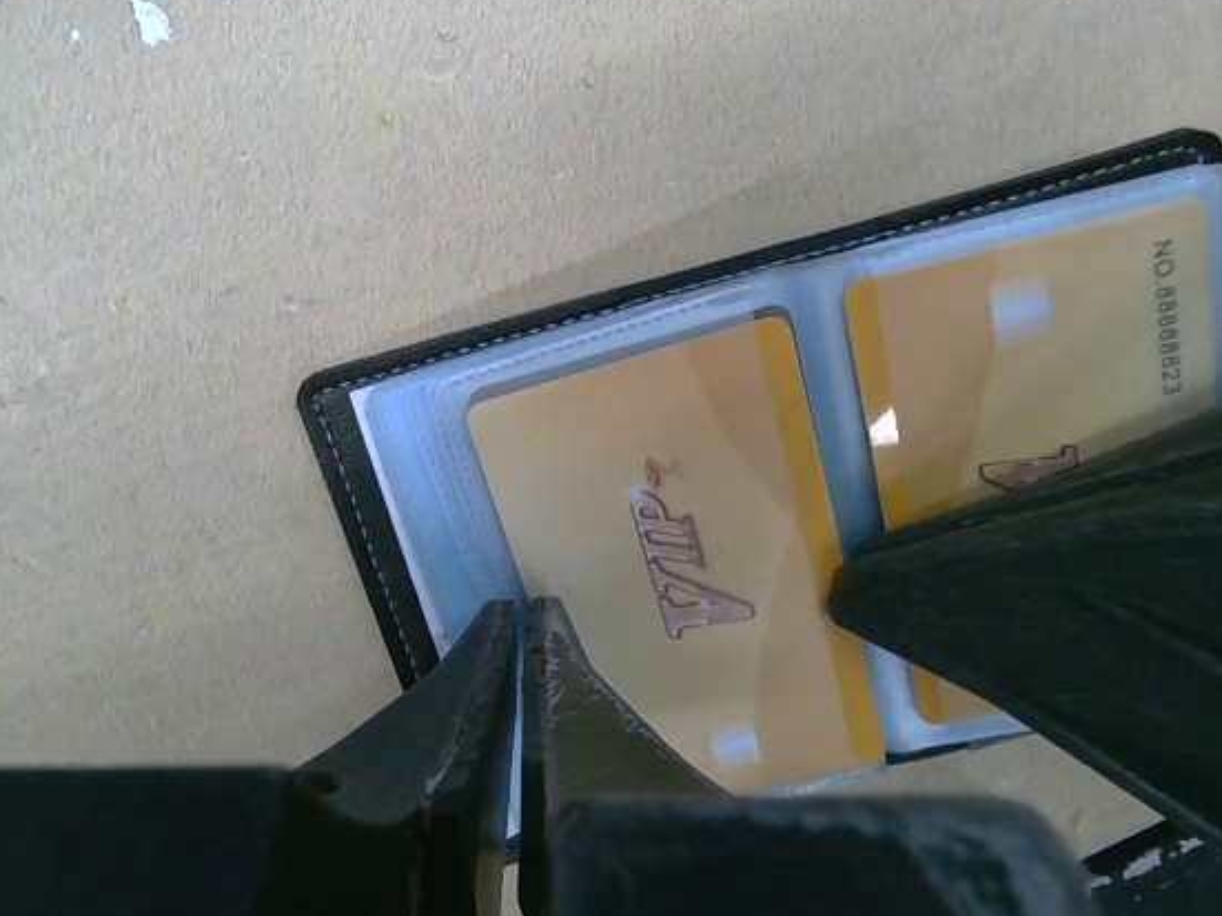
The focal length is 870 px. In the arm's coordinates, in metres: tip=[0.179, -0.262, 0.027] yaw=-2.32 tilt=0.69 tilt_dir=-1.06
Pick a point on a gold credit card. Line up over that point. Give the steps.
Gold credit card: at (1014, 360)
Where the gripper would land: (505, 590)
Gap right in the image: about 0.079 m
Gap up in the image: about 0.045 m
Image right, in the arm's axes = (cos(yaw), sin(yaw)) = (cos(-2.32), sin(-2.32)) = (-0.681, -0.732)
Image up, in the arm's axes = (-sin(yaw), cos(yaw)) = (0.732, -0.681)
Move = gap right * image right + gap up * image up = 0.079 * (-0.681, -0.732) + 0.045 * (0.732, -0.681) = (-0.021, -0.088) m
Target = tip + move = (0.179, -0.262) + (-0.021, -0.088) = (0.158, -0.350) m
Distance to move = sqrt((-0.021)^2 + (-0.088)^2) = 0.090 m
Lined up before the move (within 0.02 m)? 0.090 >= 0.02, so no
